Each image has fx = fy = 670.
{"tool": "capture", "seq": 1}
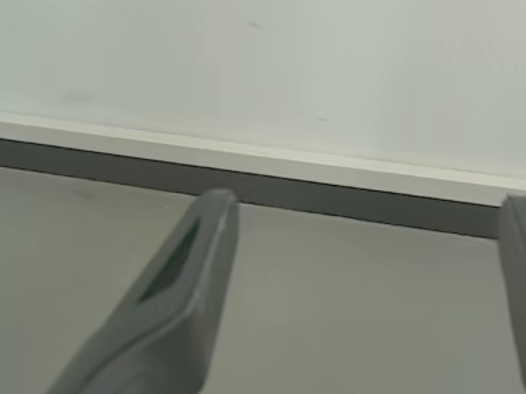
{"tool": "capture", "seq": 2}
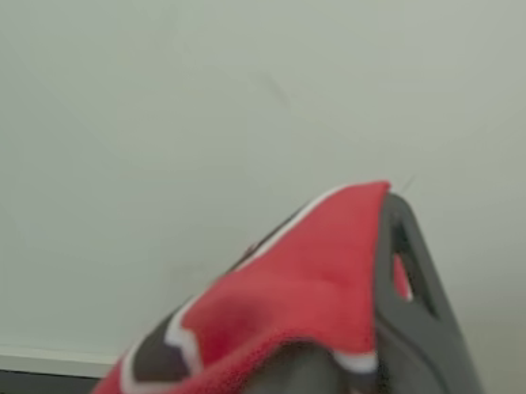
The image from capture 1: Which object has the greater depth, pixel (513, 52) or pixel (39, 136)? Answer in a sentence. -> Of the two, pixel (513, 52) and pixel (39, 136), the farther is pixel (39, 136).
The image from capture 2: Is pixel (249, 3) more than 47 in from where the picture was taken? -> no
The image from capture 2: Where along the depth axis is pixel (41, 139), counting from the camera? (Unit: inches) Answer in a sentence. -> The depth at pixel (41, 139) is 28.0 in.
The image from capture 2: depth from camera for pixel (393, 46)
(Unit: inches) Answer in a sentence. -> From the lens, pixel (393, 46) is about 24.4 in away.
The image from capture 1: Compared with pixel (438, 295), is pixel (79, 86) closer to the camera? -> no
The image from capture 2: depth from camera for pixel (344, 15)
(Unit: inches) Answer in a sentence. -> The z-distance from the camera to pixel (344, 15) is 24.4 in.
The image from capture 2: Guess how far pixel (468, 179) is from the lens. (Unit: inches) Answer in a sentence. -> Seen from the camera, pixel (468, 179) lies at a depth of 24.0 in.
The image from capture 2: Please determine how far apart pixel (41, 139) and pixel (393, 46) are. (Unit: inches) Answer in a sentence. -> Measured in 3D, the distance from pixel (41, 139) to pixel (393, 46) is 14.3 in.
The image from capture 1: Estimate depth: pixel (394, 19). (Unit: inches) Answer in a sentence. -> Relative to the camera, pixel (394, 19) sits at a depth of 20.0 in.
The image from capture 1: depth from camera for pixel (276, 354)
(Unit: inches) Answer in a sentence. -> Seen from the camera, pixel (276, 354) lies at a depth of 21.3 in.
